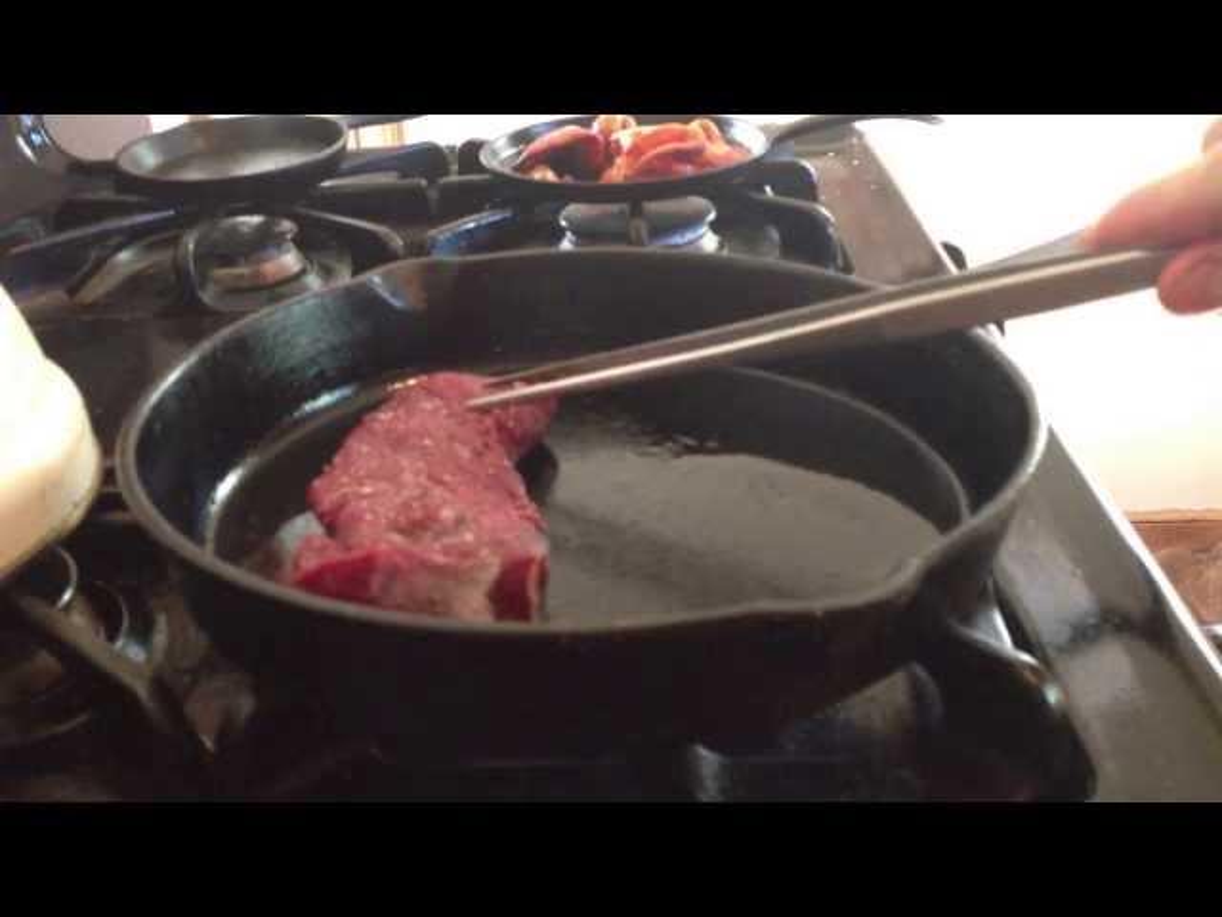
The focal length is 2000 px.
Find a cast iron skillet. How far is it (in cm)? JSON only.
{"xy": [613, 501], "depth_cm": 79.6}
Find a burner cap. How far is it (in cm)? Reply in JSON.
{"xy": [655, 216], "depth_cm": 104.9}
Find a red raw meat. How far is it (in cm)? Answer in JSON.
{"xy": [432, 509], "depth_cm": 73.7}
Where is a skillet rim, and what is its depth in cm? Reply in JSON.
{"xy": [543, 629], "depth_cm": 59.0}
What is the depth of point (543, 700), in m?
0.603
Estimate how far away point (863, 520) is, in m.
0.779
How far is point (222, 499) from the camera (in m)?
0.801
